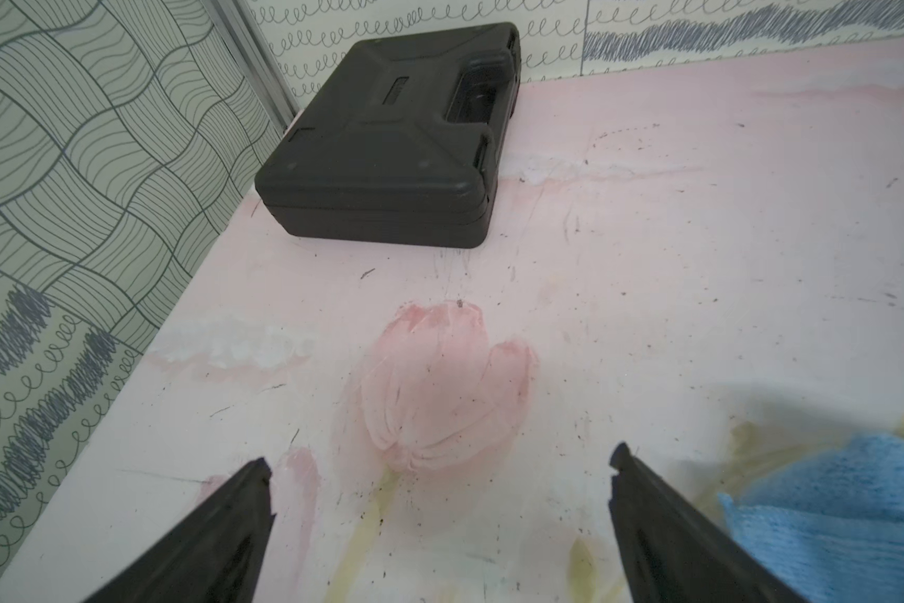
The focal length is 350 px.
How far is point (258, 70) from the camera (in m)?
0.444
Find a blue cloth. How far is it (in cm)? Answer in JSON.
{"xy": [845, 518], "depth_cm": 12.4}
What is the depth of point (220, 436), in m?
0.235
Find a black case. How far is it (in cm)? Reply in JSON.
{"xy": [381, 138], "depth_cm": 27.0}
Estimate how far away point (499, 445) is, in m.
0.195
